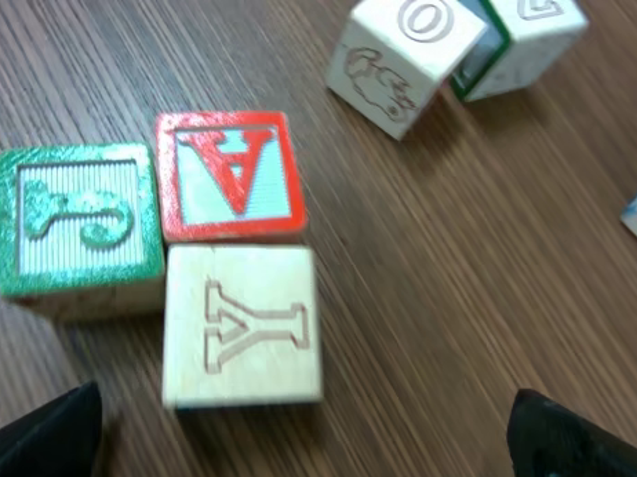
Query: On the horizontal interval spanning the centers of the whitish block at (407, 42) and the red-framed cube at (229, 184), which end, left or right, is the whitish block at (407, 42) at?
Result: Right.
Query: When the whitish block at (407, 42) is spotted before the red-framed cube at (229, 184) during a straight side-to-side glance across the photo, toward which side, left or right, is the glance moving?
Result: Left.
